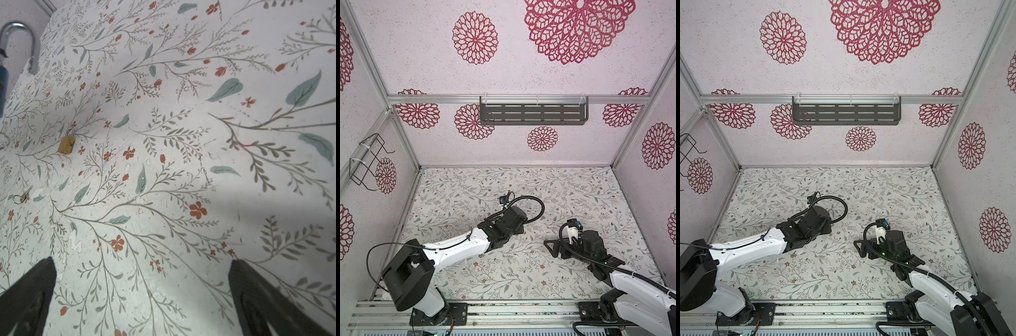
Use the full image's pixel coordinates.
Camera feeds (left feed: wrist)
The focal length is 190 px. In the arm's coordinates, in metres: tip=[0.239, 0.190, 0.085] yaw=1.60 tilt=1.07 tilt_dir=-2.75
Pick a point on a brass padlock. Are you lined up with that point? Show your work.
Brass padlock: pixel (67, 144)
Spot straight below the gripper: (191, 269)
Gap right in the image ~ -0.172 m
Gap up in the image ~ 0.163 m
Image right, in the arm's axes = (cos(yaw), sin(yaw)) = (cos(1.60), sin(1.60)) = (-0.029, 1.000)
Image up, in the arm's axes = (-sin(yaw), cos(yaw)) = (-1.000, -0.029)
Move = gap right * image right + gap up * image up = -0.172 * (-0.029, 1.000) + 0.163 * (-1.000, -0.029) = (-0.158, -0.177) m
New position = tip + move = (0.239, 0.190) + (-0.158, -0.177) = (0.081, 0.013) m
Length of the move = sqrt((-0.158)**2 + (-0.177)**2) = 0.237 m
Lined up (within 0.02 m)? 0.237 >= 0.02, so no
